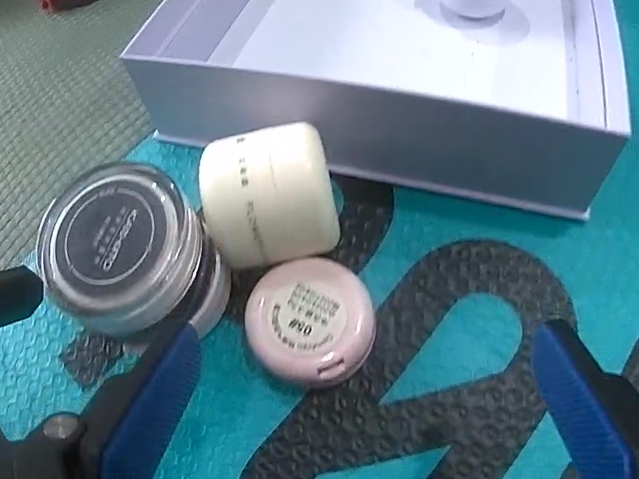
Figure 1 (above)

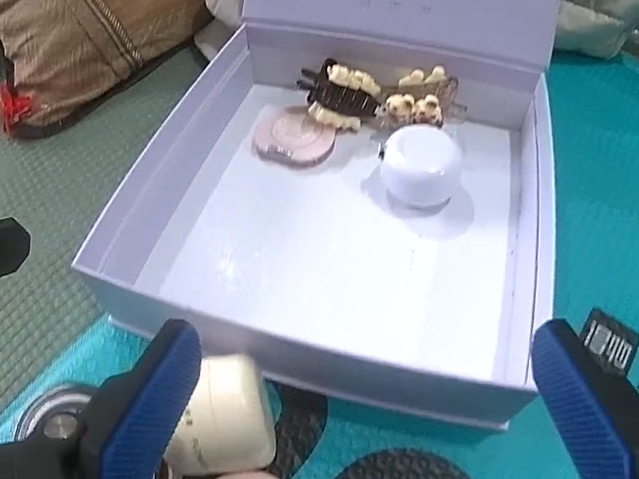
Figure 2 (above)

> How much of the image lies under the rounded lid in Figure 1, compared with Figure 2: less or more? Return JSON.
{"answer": "less"}
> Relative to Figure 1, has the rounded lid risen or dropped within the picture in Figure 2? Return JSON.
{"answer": "risen"}
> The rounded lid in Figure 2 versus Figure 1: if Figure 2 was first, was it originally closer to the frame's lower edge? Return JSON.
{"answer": "no"}
